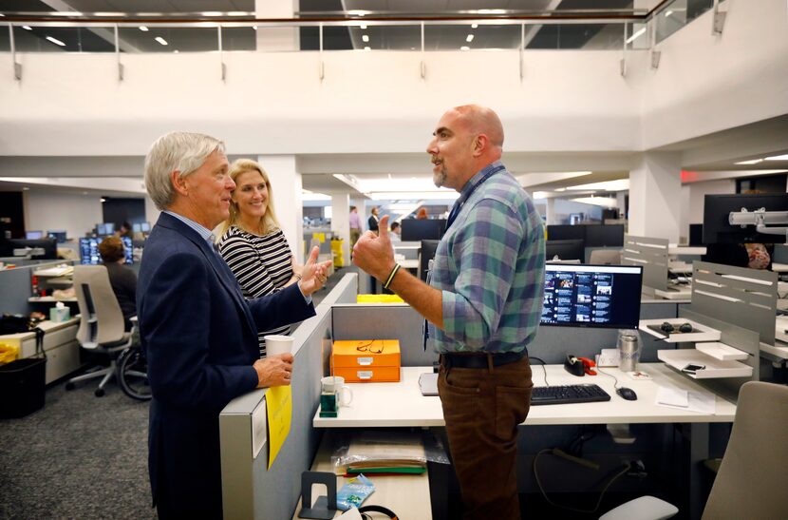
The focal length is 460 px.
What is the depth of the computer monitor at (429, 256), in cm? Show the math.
Edges: (432, 239), (421, 279)
Actual size ~ 30.5 cm
Size in pixels = sqrt((432 - 421)**2 + (279 - 239)**2) = 41 px
Distance from the camera = focal length * actual size / size in pixels = 460 * 30.5 / 41 = 342.2 cm
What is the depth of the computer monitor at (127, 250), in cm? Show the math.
Edges: (126, 236), (131, 264)
Actual size ~ 36.5 cm
Size in pixels = sqrt((131 - 126)**2 + (264 - 236)**2) = 28 px
Distance from the camera = focal length * actual size / size in pixels = 460 * 36.5 / 28 = 599.6 cm
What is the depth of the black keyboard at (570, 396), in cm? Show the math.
Edges: (531, 396), (606, 392)
Actual size ~ 28.4 cm
Size in pixels = sqrt((606 - 531)**2 + (396 - 392)**2) = 75 px
Distance from the camera = focal length * actual size / size in pixels = 460 * 28.4 / 75 = 174.2 cm
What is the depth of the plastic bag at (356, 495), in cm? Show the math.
Edges: (368, 478), (338, 509)
Actual size ~ 12.5 cm
Size in pixels = sqrt((368 - 338)**2 + (509 - 478)**2) = 43 px
Distance from the camera = focal length * actual size / size in pixels = 460 * 12.5 / 43 = 133.7 cm
